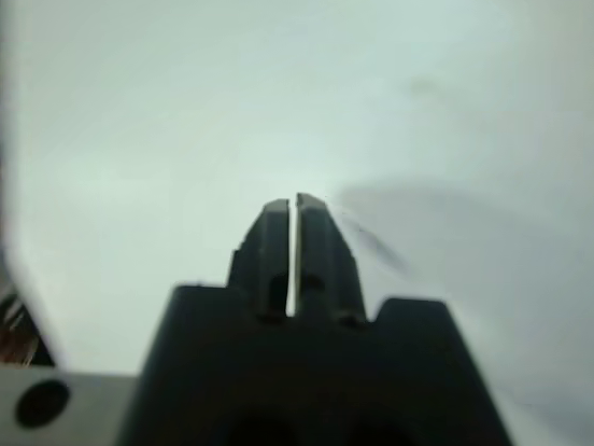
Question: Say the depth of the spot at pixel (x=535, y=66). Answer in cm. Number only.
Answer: 9.8

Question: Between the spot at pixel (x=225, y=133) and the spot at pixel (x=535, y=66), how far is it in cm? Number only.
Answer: 14.0

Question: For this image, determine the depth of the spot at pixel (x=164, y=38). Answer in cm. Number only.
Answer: 19.6

